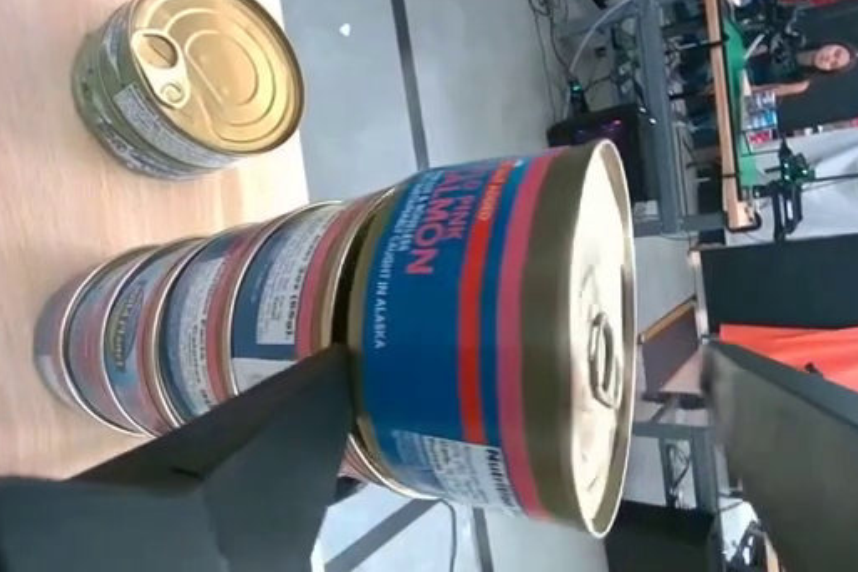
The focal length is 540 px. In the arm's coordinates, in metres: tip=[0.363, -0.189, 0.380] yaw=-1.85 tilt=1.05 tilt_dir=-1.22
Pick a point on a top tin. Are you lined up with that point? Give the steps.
Top tin: pixel (216, 64)
Spot straight below the gripper: (83, 363)
Gap right in the picture ≈ 0.017 m
Gap up in the picture ≈ 0.137 m
Picture right, in the arm's axes = (cos(yaw), sin(yaw)) = (cos(-1.85), sin(-1.85)) = (-0.276, -0.961)
Picture up, in the arm's axes = (-sin(yaw), cos(yaw)) = (0.961, -0.276)
Move = gap right * picture right + gap up * picture up = 0.017 * (-0.276, -0.961) + 0.137 * (0.961, -0.276) = (0.127, -0.054) m
Goal = tip + move = (0.363, -0.189) + (0.127, -0.054) = (0.490, -0.243) m
Length of the move = sqrt(0.127^2 + (-0.054)^2) = 0.138 m
Lined up (within 0.02 m)? 0.138 >= 0.02, so no
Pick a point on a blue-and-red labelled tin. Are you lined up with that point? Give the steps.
Blue-and-red labelled tin: pixel (131, 337)
Spot straight below the gripper: (83, 363)
Gap right in the picture ≈ -0.019 m (measured parallel to the ground, though from here the point appears right of the landing spot)
Gap up in the picture ≈ 0.009 m
Picture right, in the arm's axes = (cos(yaw), sin(yaw)) = (cos(-1.85), sin(-1.85)) = (-0.276, -0.961)
Picture up, in the arm's axes = (-sin(yaw), cos(yaw)) = (0.961, -0.276)
Move = gap right * picture right + gap up * picture up = -0.019 * (-0.276, -0.961) + 0.009 * (0.961, -0.276) = (0.014, 0.016) m
Goal = tip + move = (0.363, -0.189) + (0.014, 0.016) = (0.377, -0.173) m
Length of the move = sqrt(0.014^2 + 0.016^2) = 0.021 m
Lined up (within 0.02 m)? 0.021 >= 0.02, so no
